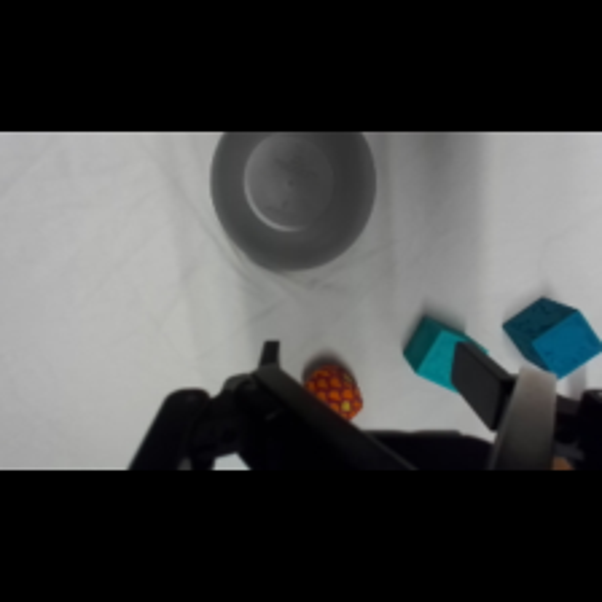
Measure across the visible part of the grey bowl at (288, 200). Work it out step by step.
True size ≈ 15.5 cm
Edges: (213, 201), (372, 201)
Size in the image = 372 - 213 = 159 px
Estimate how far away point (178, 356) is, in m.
0.387
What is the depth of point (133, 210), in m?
0.349
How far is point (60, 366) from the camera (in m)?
0.392
